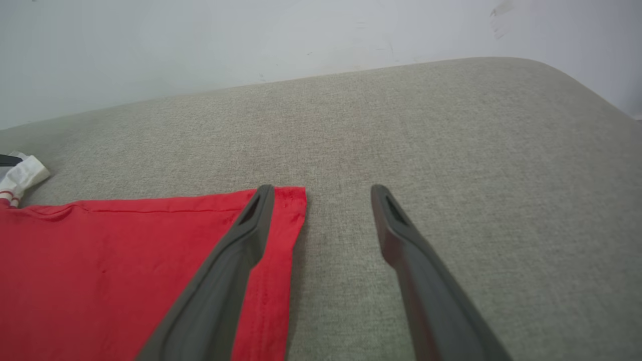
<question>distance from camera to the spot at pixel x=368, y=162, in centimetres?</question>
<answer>20.8 centimetres.</answer>
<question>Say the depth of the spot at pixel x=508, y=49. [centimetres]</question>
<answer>Roughly 48.3 centimetres from the viewpoint.</answer>
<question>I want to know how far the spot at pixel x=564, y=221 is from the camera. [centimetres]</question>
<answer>15.6 centimetres from the camera.</answer>
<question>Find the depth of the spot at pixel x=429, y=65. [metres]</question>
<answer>0.342 metres, roughly.</answer>
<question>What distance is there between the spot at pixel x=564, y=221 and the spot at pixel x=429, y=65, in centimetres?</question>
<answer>Approximately 26.4 centimetres.</answer>
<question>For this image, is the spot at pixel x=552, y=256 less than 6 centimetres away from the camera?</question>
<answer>no</answer>
